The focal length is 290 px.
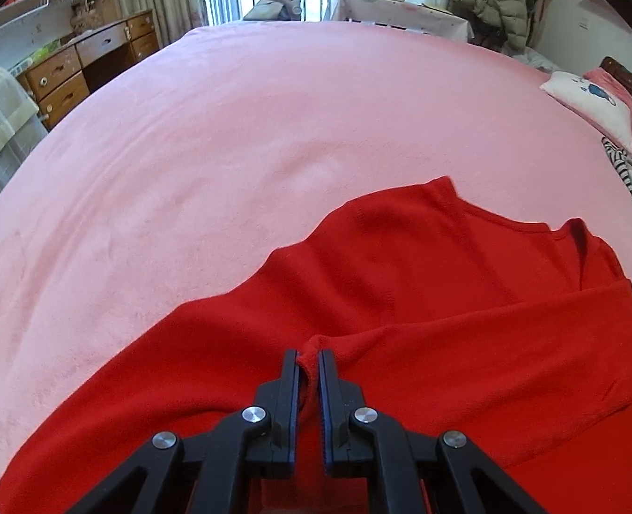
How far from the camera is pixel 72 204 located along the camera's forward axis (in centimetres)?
20.9

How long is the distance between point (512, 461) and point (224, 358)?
0.556ft

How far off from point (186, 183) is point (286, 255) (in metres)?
0.12

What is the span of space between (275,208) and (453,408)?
0.585 ft

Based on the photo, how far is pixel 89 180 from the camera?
0.751 ft

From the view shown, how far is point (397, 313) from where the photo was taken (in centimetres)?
15.4

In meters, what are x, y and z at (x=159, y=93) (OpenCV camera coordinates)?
(-0.238, -0.265, 0.355)

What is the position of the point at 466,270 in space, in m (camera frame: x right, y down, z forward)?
(0.104, 0.007, 0.180)

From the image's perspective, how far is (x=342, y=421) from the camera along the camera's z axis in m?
0.07

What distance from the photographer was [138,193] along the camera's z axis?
0.22 meters

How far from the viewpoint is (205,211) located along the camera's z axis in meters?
0.21

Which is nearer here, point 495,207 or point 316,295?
point 316,295

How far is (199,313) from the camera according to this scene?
0.14 metres

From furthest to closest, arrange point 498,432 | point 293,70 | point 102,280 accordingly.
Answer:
point 293,70 → point 102,280 → point 498,432

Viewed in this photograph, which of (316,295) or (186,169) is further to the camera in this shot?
(186,169)

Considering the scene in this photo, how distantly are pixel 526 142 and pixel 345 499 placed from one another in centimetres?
48.9

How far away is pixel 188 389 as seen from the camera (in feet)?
0.40

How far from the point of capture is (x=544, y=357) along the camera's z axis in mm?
140

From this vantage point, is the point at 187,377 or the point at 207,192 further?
the point at 207,192

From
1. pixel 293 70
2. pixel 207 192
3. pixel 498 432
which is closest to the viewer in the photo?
pixel 498 432

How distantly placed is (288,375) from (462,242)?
0.16m

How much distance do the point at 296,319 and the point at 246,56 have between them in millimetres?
547

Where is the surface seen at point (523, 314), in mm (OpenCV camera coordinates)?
(141, 35, 157)
